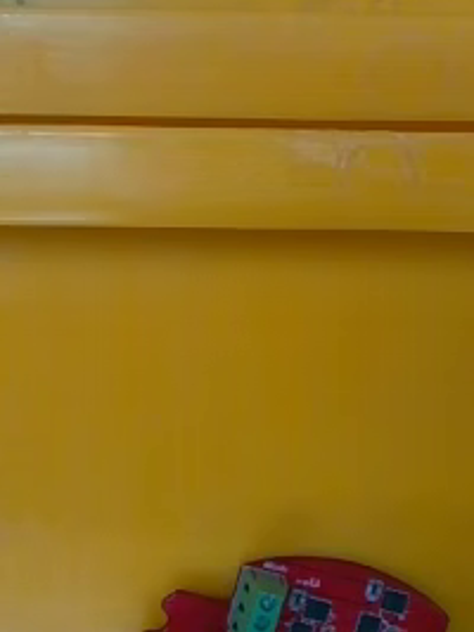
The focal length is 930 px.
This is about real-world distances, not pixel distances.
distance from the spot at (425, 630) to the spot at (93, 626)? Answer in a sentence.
Measured point to point, the spot at (425, 630) and the spot at (93, 626) are 0.083 meters apart.

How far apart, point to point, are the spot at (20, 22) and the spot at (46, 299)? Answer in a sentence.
Measured in 3D, the distance from the spot at (20, 22) to the spot at (46, 299) is 0.083 meters.

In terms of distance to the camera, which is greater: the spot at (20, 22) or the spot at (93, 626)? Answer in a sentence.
Of the spot at (20, 22) and the spot at (93, 626), the camera is farther from the spot at (93, 626).

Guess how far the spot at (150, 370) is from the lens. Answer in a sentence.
The spot at (150, 370) lies at roughly 0.215 meters from the camera.

